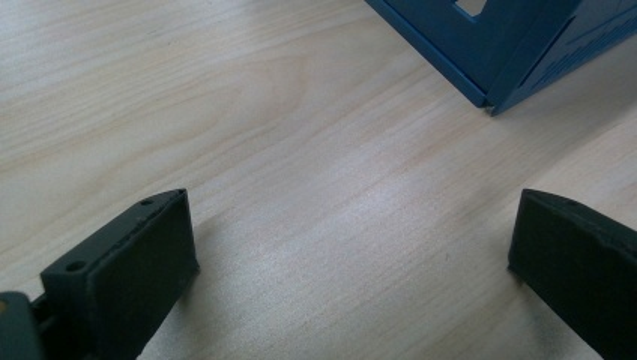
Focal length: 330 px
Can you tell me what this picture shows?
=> Two dark gripper fingers are spread apart over a pale wood-grain surface, with the corner of a dark blue object with cutouts at the top right.
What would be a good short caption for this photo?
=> Open gripper above a wood-grain surface
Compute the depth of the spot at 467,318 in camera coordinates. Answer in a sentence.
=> The z-distance from the camera to the spot at 467,318 is 90 mm.
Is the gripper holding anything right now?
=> No, it's empty.
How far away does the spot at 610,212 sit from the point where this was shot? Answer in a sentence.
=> The depth of the spot at 610,212 is 104 mm.
